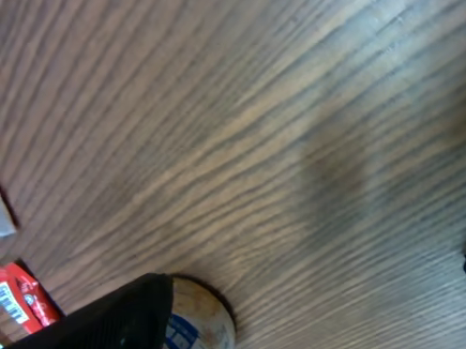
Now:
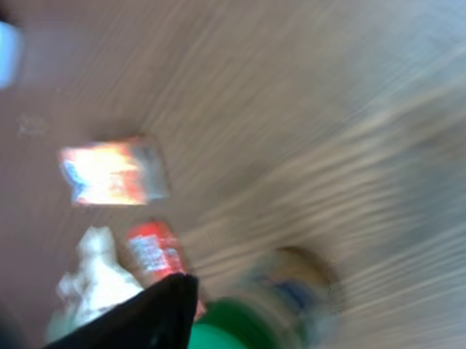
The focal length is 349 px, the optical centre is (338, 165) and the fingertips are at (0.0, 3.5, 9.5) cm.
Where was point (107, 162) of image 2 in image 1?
out of view
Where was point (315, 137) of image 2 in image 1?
[186, 144]
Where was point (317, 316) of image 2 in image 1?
out of view
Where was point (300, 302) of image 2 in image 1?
[189, 340]
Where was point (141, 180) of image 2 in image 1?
out of view
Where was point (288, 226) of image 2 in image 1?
[171, 249]
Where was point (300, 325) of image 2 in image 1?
out of view
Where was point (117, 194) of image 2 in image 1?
out of view
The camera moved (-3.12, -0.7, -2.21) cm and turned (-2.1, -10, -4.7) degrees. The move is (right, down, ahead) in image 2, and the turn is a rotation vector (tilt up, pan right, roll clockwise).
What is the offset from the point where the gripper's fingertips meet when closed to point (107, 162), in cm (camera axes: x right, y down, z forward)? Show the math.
In image 1: out of view, so can't triangulate
Depth by eye ≈ 27.6 cm
Right of the camera ≈ -18.5 cm
Down from the camera ≈ -0.3 cm
From the fingertips = (right, down, depth) − fingertips = (-18.5, -0.3, 27.6) − (0.0, 3.5, 9.5) = (-18.5, -3.8, 18.1) cm
Would closing now pinch that exact spot? no
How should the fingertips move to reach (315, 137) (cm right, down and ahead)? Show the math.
In image 1: (186, 144)
Lens distortion: small
With the camera's turn undone = (186, 144) rotated by (2.1, 10, 4.7) degrees = (256, 123)
Shift in x = 256 − 315 = -59 px
Pixels from centre = 256 − 338 = -82 px
Depth = (focal length × move right − pixels from centre × move ahead) ÷ shift = (349 × (-3.12) − (-82) × (-2.21)) ÷ (-59) = (-1088.88 − 181.22) ÷ (-59) = -1270.1 ÷ (-59) = 21.5 cm
Right of the camera = (x − centre x) × depth ÷ focal length = (315 − 338) × 21.5 ÷ 349 = -1.4 cm
Down from the camera = (y − centre y) × depth ÷ focal length = (137 − 165) × 21.5 ÷ 349 = -1.7 cm
From the fingertips = (right, down, depth) − fingertips = (-1.4, -1.7, 21.5) − (0.0, 3.5, 9.5) = (-1.4, -5.2, 12.0) cm
Would closing now pinch that exact spot? no
